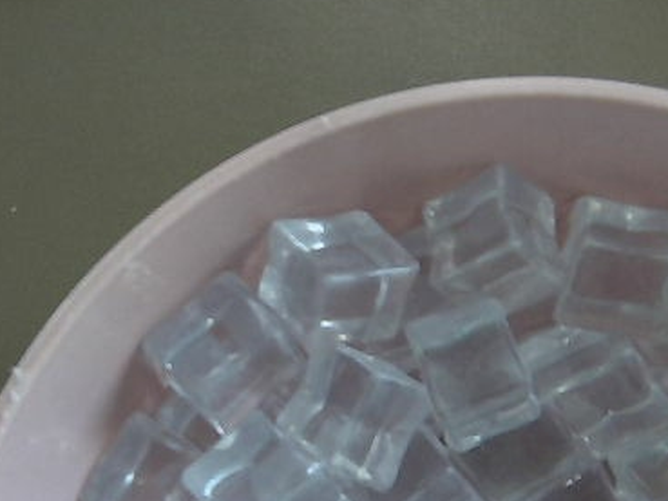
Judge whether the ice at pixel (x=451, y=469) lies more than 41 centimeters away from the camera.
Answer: no
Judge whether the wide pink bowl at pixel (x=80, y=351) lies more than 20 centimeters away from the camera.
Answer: no
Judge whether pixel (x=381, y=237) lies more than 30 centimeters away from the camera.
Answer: no
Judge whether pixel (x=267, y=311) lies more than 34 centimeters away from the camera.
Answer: no
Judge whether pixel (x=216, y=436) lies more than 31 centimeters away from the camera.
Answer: no
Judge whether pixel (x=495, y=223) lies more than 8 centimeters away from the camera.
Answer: yes
